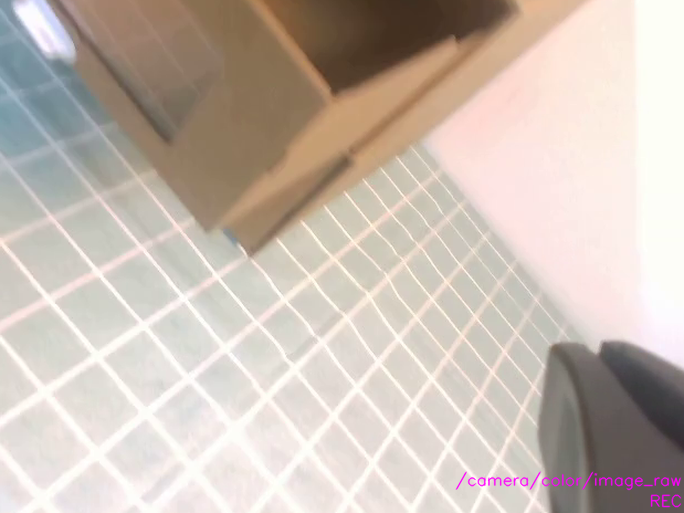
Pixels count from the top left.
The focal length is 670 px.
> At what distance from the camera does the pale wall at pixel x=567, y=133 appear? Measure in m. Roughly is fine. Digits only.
0.71
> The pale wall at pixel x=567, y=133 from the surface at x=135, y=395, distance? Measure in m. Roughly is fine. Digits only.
0.52
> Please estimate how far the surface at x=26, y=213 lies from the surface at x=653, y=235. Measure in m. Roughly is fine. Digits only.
0.60
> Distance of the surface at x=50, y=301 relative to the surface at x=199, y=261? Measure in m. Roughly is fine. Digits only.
0.12
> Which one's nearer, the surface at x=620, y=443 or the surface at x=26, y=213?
surface at x=620, y=443
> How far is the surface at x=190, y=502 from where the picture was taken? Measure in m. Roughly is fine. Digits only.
0.41
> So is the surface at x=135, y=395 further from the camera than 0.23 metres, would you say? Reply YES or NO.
YES.
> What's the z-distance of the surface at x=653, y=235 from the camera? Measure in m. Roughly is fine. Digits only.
0.71
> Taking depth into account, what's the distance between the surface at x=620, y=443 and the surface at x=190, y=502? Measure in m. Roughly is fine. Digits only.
0.38
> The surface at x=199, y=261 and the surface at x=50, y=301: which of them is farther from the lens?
surface at x=199, y=261
